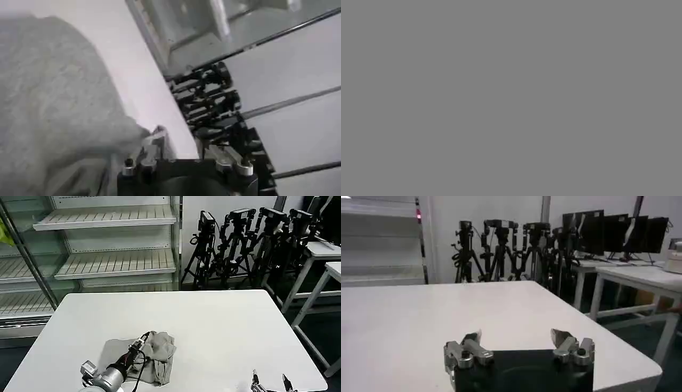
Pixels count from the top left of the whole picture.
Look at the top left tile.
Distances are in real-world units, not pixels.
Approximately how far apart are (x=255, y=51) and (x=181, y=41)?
73.5 centimetres

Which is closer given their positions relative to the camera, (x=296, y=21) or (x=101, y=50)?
(x=101, y=50)

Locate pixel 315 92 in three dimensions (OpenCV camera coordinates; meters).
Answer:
(1.493, -0.076, 1.806)

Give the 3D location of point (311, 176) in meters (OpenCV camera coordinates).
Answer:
(1.928, 1.044, 2.405)

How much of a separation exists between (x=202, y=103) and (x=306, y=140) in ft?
5.71

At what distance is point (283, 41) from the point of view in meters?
1.51

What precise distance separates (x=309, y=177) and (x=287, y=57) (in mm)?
1888

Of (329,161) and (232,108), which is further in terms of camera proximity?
(329,161)

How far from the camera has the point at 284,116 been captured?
1959 mm

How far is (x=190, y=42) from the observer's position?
1246 mm

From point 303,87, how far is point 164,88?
5.973ft

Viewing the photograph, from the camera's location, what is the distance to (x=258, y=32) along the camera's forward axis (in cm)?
89.0

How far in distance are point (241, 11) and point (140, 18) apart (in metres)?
0.77

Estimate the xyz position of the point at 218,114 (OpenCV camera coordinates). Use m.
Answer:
(0.363, 0.110, 1.338)

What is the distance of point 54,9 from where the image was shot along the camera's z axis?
22.7 cm

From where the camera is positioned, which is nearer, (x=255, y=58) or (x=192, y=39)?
(x=192, y=39)

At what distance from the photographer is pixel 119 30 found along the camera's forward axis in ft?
1.31

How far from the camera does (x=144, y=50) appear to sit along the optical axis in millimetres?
519

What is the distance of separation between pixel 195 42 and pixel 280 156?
2027 millimetres

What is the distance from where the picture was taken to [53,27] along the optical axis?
0.22 meters

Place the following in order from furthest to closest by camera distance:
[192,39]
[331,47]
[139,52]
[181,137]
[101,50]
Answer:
1. [331,47]
2. [192,39]
3. [181,137]
4. [139,52]
5. [101,50]

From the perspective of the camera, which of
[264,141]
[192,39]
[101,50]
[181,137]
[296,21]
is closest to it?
[101,50]

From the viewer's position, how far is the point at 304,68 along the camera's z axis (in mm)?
1662
